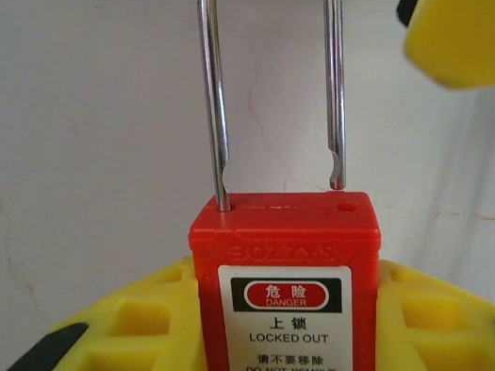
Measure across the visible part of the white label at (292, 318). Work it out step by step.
True span ≈ 2.2 cm
Opposite edges: (224, 318), (351, 318)
Apparent span = 351 - 224 = 127 px
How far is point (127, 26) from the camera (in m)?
0.24
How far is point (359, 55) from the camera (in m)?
0.22
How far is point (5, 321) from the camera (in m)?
0.21
